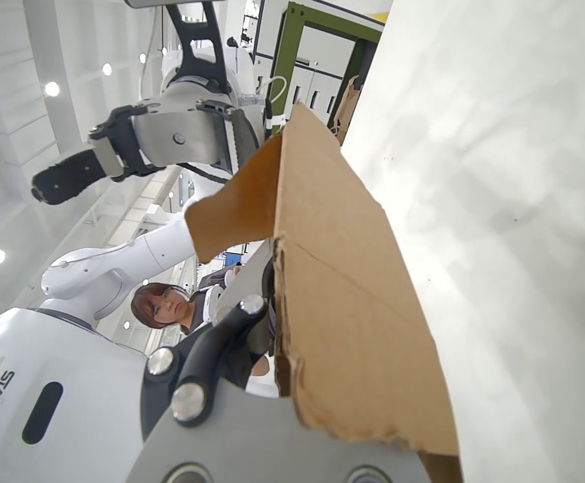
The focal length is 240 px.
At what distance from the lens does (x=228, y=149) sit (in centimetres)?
16.3

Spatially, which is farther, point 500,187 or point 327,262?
point 500,187

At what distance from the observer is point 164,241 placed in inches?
19.17

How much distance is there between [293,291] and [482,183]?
0.879 feet

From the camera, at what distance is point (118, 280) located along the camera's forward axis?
1.559 feet

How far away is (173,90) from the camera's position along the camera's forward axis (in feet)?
0.58

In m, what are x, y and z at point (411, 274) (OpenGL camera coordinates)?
(0.159, -0.045, -0.323)

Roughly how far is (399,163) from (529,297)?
0.819 ft

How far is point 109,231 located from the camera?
5044 millimetres

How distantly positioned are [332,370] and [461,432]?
28.2 cm

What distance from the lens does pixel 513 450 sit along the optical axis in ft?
0.57

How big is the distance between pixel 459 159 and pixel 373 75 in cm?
30.5

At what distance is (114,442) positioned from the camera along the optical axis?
288mm

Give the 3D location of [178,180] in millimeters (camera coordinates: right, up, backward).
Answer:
(-3066, 1623, -6166)

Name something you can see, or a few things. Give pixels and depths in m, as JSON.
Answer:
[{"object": "creased side panel", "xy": [348, 304], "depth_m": 0.067}]

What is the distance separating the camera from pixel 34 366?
10.59 inches

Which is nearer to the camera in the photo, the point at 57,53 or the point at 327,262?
the point at 327,262

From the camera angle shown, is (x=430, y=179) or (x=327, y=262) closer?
(x=327, y=262)
